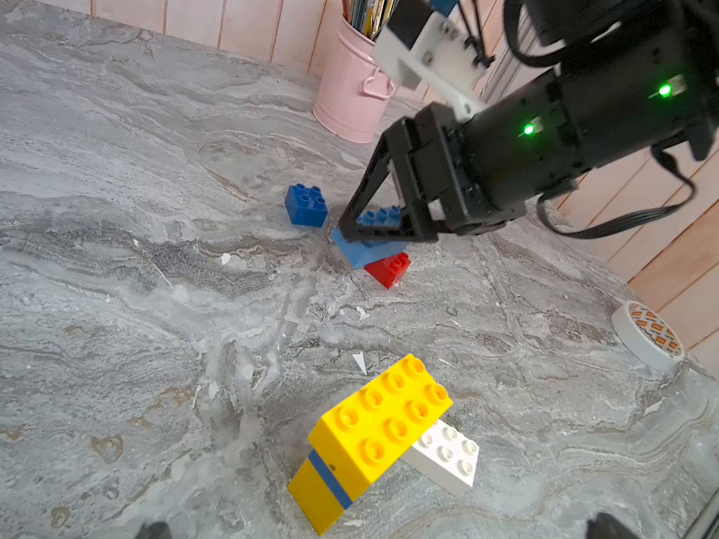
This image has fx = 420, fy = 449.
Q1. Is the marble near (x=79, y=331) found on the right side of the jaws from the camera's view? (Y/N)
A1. N.

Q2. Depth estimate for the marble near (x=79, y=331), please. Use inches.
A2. 10

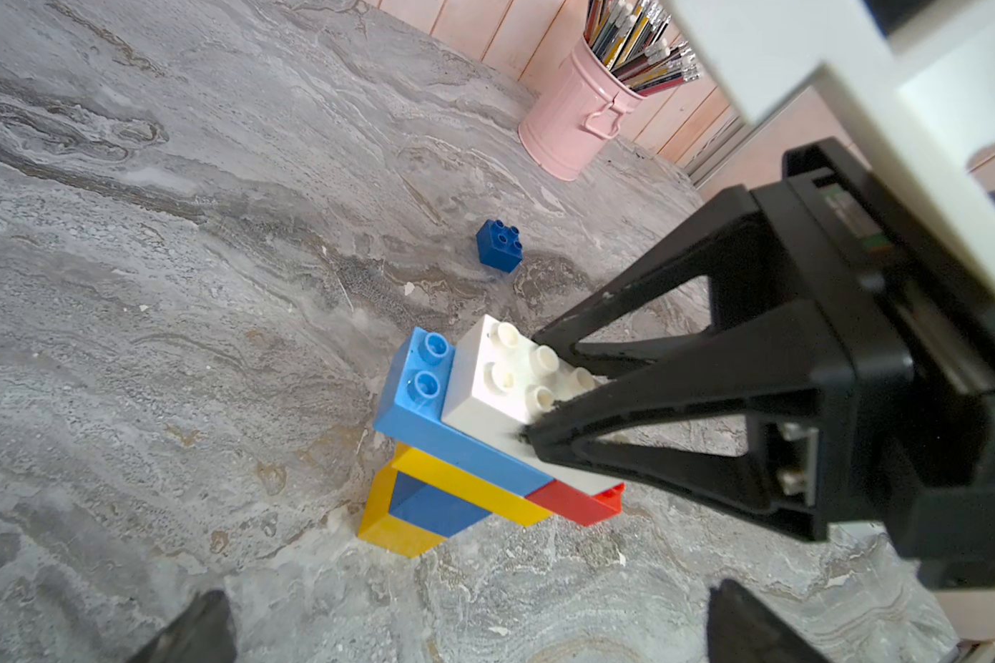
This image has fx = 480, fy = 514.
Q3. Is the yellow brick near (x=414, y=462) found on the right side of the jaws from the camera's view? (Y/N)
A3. N.

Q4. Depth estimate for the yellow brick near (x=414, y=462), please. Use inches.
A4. 6

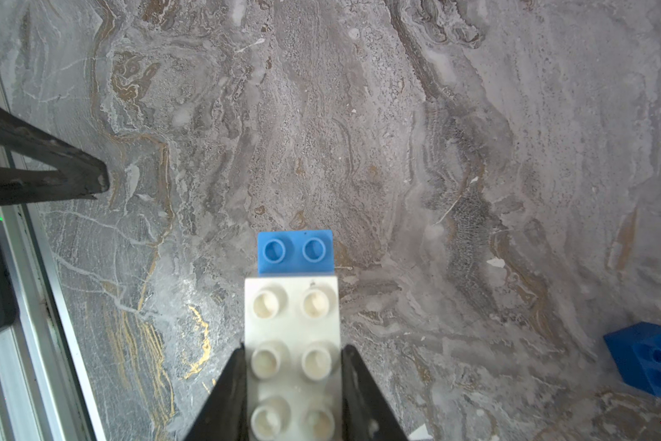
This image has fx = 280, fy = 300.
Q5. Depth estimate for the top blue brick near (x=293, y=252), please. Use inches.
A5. 4

